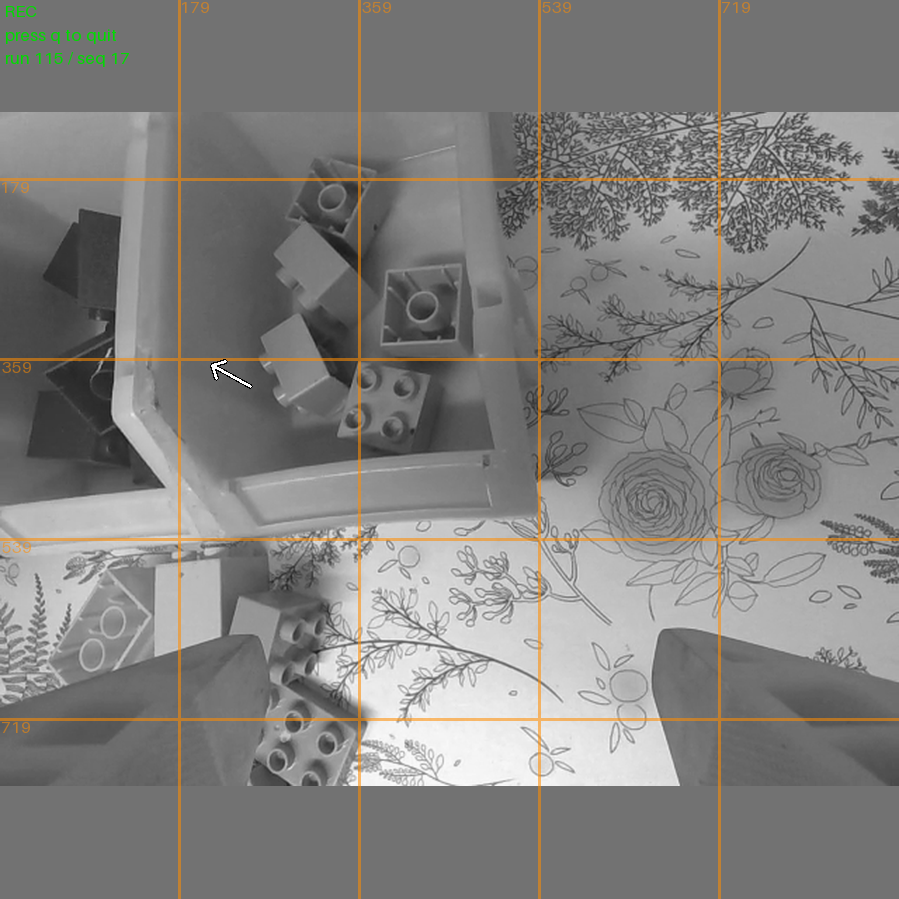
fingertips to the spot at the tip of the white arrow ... 15 centimetres.
